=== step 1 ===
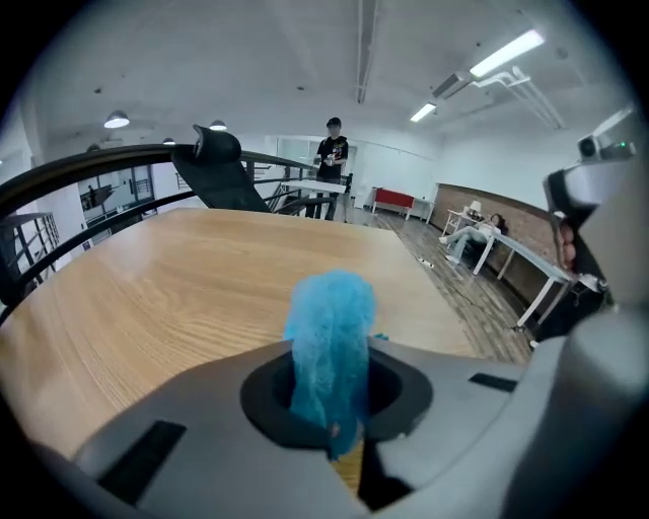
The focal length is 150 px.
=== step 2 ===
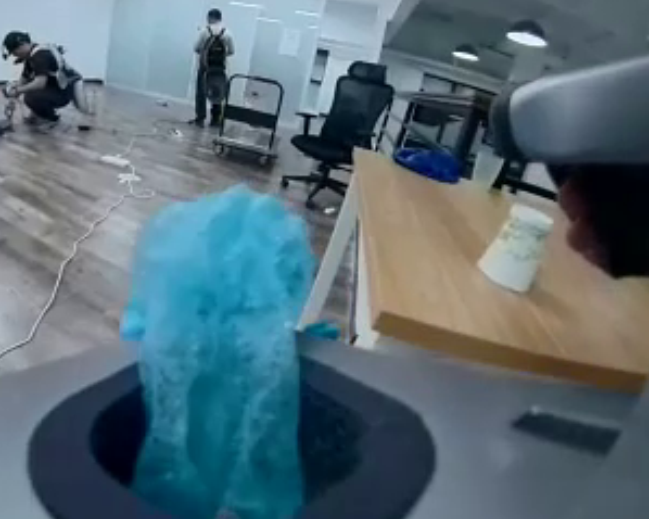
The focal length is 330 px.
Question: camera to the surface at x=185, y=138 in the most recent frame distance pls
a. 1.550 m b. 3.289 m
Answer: b

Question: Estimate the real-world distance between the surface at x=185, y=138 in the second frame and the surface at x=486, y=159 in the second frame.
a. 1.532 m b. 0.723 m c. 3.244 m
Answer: c

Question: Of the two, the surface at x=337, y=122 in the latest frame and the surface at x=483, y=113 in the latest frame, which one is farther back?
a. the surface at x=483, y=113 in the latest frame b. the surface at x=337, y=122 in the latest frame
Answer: b

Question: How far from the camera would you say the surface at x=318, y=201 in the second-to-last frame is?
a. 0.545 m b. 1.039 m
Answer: b

